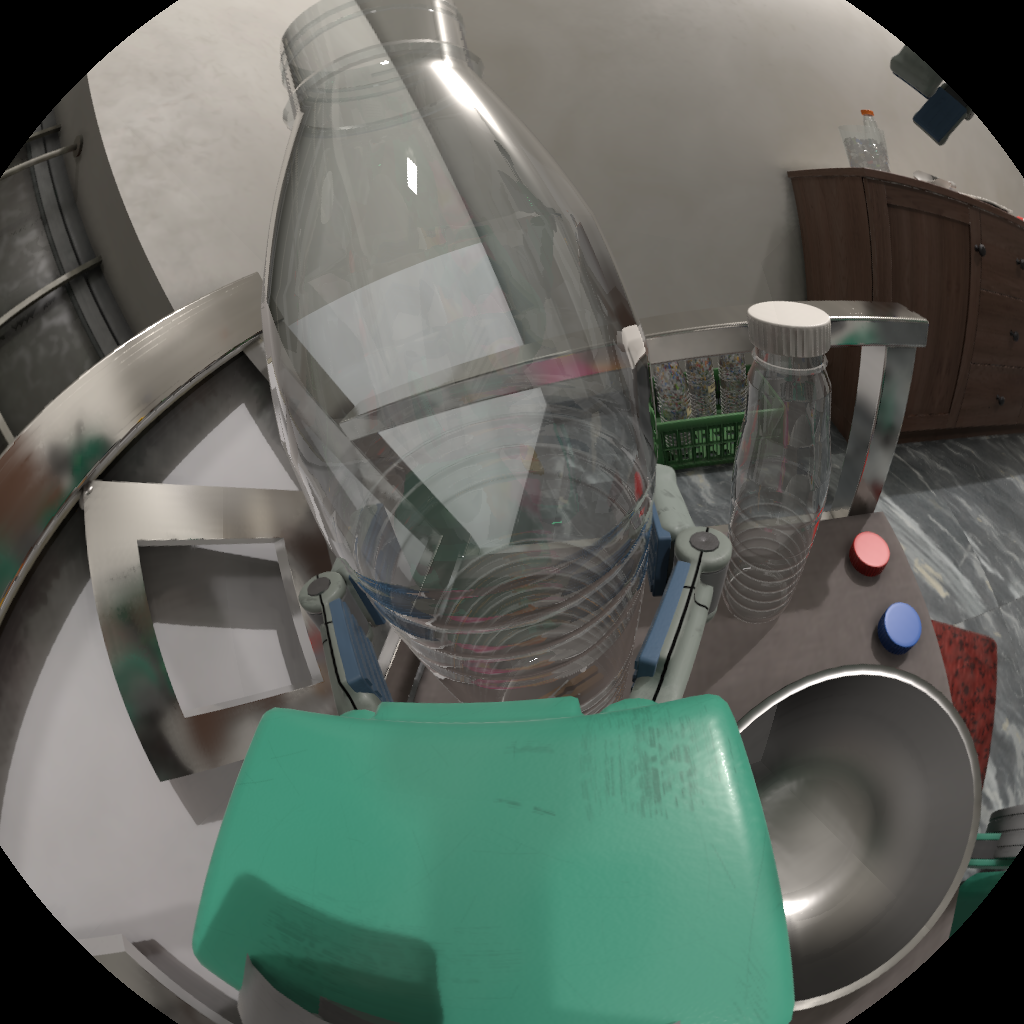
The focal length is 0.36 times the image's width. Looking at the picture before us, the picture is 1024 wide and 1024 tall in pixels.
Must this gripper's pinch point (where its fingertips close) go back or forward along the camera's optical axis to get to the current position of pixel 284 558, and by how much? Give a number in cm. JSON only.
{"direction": "forward", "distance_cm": 15.2}

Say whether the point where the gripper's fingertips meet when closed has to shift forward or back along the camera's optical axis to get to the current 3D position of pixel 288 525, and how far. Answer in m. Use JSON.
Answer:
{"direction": "forward", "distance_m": 0.156}

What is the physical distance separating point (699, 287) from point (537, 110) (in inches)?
29.86

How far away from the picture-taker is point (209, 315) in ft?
0.73

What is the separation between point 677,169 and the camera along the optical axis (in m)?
0.66

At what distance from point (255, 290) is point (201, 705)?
16.22 inches

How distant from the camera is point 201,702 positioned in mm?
225

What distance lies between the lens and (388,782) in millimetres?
35

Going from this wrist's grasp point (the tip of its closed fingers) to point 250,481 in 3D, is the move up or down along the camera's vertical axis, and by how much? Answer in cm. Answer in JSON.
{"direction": "up", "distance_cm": 3.5}

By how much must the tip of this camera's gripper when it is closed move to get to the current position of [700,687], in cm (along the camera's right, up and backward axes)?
(14.7, -13.3, -11.0)

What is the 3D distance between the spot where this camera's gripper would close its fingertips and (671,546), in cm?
5.7

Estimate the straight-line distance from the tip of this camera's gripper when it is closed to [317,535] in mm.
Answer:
253

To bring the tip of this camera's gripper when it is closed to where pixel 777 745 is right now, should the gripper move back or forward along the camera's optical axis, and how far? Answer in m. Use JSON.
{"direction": "forward", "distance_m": 0.033}

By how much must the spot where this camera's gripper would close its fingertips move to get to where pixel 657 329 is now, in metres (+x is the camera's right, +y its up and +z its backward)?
(0.105, 0.134, -0.101)

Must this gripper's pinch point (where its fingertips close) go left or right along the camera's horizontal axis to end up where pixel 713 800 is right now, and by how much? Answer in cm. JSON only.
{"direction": "right", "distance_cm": 2.2}

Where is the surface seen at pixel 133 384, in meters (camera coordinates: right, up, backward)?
(-0.291, 0.098, -0.163)

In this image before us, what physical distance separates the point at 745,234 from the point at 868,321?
3.374ft

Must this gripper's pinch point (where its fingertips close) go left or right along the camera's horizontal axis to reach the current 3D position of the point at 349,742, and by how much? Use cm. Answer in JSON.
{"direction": "left", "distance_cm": 2.1}

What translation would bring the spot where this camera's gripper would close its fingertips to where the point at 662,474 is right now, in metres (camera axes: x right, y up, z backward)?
(0.049, 0.015, 0.015)

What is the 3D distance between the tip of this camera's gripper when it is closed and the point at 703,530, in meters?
0.07
